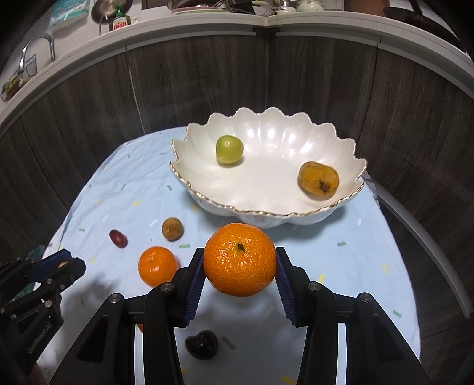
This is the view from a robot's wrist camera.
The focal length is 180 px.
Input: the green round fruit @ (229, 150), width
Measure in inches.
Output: About 1.7 in.
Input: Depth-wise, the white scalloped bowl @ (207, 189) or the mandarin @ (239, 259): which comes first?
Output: I'd say the mandarin.
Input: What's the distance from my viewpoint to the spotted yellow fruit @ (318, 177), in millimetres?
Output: Depth: 222 mm.
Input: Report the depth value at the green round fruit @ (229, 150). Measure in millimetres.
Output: The depth is 279 mm.
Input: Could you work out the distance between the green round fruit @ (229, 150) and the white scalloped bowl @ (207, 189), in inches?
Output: It comes to 2.9 in.
